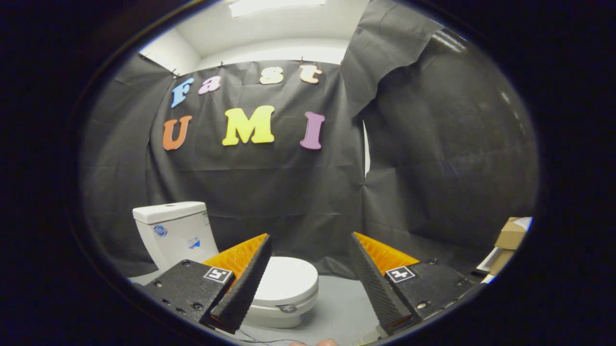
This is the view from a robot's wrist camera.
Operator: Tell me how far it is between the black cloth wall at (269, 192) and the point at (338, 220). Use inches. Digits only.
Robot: 22.7
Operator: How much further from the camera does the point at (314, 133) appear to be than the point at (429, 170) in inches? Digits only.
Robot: 24.4
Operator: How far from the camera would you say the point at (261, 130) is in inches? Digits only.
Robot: 41.5
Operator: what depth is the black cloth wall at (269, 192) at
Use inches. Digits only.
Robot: 44.1
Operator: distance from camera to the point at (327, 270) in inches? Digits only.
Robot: 41.7
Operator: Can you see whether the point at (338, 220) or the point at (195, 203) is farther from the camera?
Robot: point at (338, 220)
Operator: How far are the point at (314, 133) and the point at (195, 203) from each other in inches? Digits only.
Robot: 37.0
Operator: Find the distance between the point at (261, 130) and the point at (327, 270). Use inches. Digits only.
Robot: 54.7
